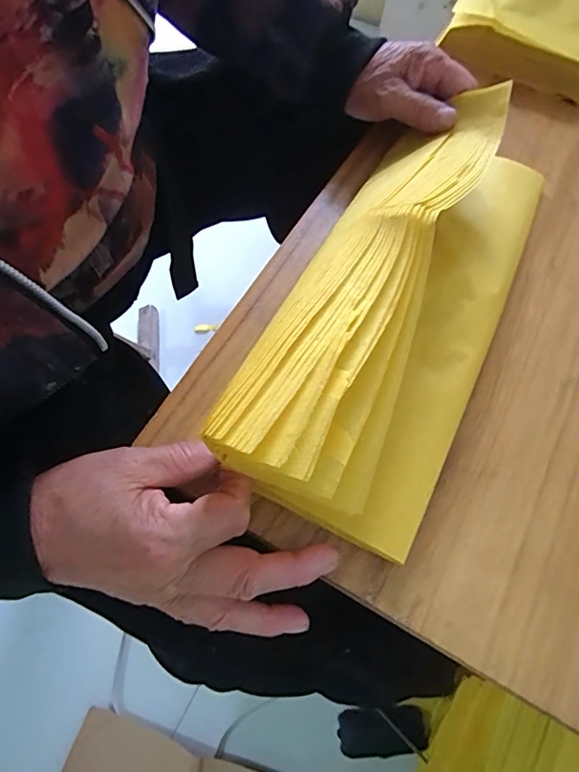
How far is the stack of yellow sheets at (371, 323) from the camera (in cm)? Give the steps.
Edge pixels: (510, 83), (295, 512)
Actual size ≈ 29.2 cm
Apparent size = sqrt((510 - 295)^2 + (512 - 83)^2) = 480 px
Focal length ≈ 470 px
Depth = focal length * actual size / apparent size = 470 * 29.2 / 480 = 28.6 cm
